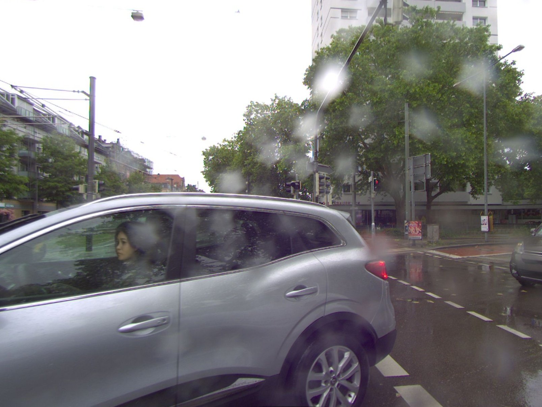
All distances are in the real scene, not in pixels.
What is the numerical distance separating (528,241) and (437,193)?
46.1 metres

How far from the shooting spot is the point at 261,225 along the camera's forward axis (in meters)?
2.35

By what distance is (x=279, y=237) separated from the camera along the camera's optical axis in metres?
2.39

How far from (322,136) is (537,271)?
90.0 ft

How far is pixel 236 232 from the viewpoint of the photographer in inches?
88.4

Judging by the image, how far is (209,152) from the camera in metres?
69.5

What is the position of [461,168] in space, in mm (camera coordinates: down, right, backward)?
(-2483, 13898, -23677)

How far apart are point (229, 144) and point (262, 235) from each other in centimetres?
7230

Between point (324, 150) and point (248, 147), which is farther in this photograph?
point (248, 147)

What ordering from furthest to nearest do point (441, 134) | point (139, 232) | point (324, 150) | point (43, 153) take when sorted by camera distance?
point (43, 153)
point (324, 150)
point (441, 134)
point (139, 232)

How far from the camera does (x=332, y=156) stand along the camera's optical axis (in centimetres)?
2999

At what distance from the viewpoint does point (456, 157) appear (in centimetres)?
2320

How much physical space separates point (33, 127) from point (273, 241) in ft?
203

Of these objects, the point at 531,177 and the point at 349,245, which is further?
the point at 531,177

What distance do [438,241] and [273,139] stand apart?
41.8 m

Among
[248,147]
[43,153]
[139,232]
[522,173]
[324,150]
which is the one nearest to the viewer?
[139,232]

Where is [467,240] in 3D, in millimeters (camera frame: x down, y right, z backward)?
(1898, 10492, -17242)

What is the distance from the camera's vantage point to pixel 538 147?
40.4m

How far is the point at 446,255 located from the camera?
1251 centimetres

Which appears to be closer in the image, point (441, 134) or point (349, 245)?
point (349, 245)

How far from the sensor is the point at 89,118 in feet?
53.0

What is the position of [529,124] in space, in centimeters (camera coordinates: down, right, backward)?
(-734, 2504, -3108)

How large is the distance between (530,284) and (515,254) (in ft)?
1.96
